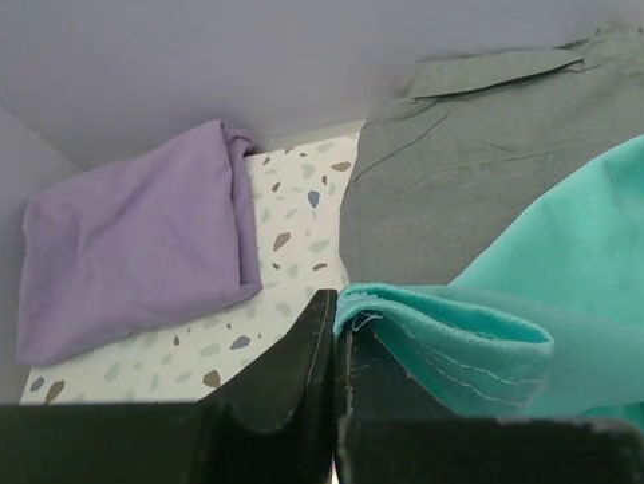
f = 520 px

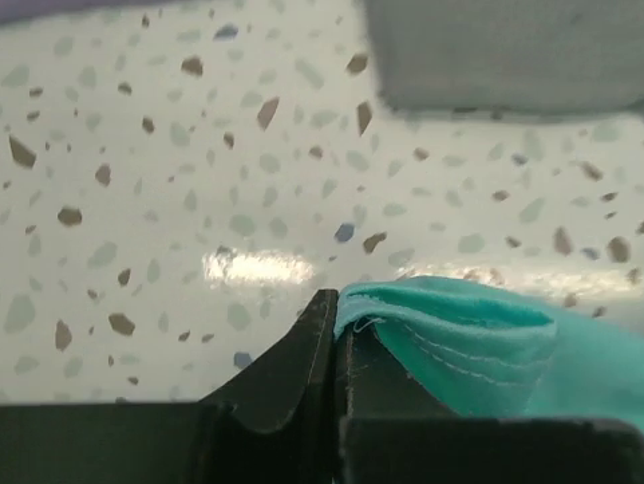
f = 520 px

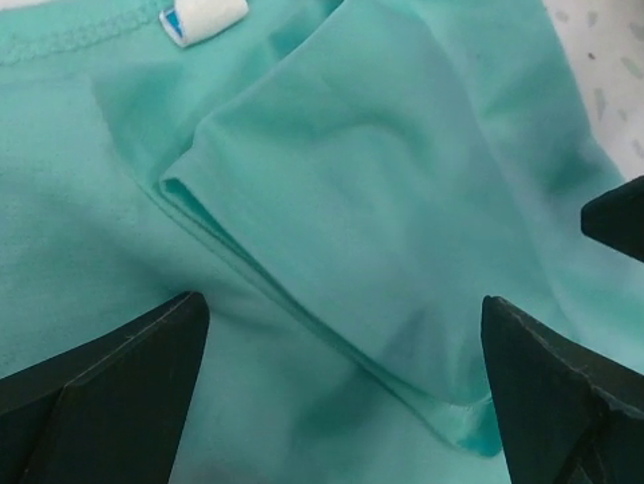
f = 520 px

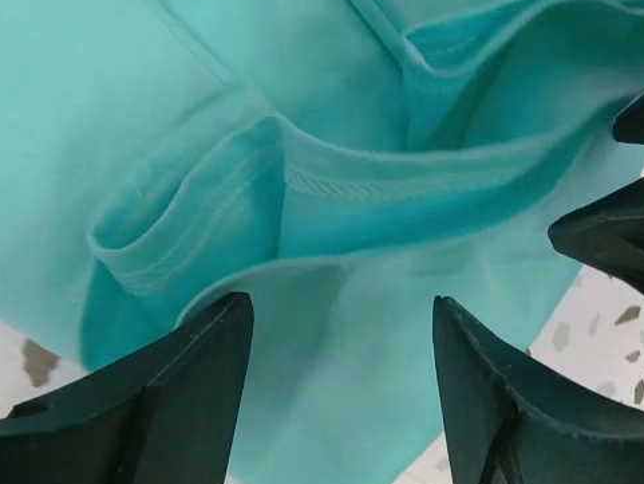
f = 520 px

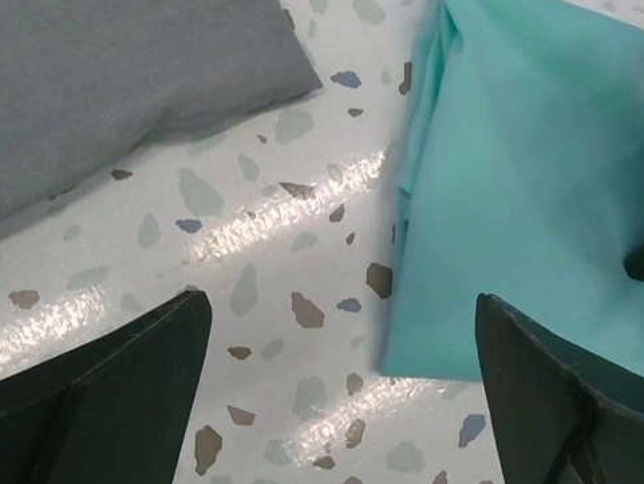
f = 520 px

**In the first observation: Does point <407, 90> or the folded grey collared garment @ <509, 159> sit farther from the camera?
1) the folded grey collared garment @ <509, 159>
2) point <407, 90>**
2

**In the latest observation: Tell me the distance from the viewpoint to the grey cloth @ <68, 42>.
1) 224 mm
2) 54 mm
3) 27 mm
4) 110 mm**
1

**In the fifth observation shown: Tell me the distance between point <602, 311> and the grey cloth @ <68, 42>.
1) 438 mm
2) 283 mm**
2

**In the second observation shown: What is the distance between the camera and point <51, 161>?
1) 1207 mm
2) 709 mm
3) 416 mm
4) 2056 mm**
3

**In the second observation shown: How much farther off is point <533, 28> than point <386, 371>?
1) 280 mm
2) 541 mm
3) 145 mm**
1

